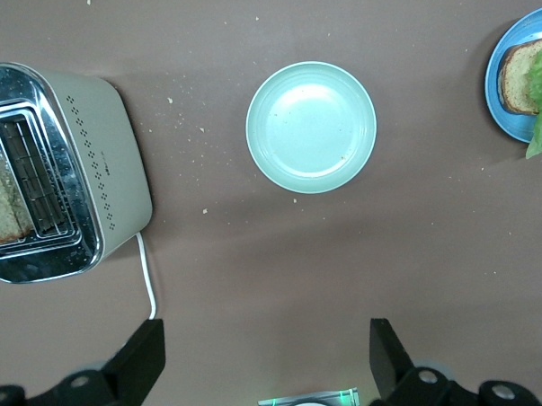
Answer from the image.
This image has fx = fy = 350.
- From the wrist camera view, is the plate at 310,123 on the gripper's left side? Return a boolean.
- False
- From the jaws, how far left or right is the toaster at 75,192? Answer in a sentence.
- Laterally, the toaster at 75,192 lies away from the gripper tips by 234 mm left.
- up or down in the picture so the gripper points at the toaster at 75,192
Answer in a sentence.
- In the wrist camera image, pointing straight at the toaster at 75,192 requires the gripper to move up.
- Going 100 mm along the direction the fingers point: short of the toaster at 75,192 still? Return a boolean.
- True
- Advance the TCP 880 mm along its approach direction: would it remain short of the plate at 310,123? Return a boolean.
- False
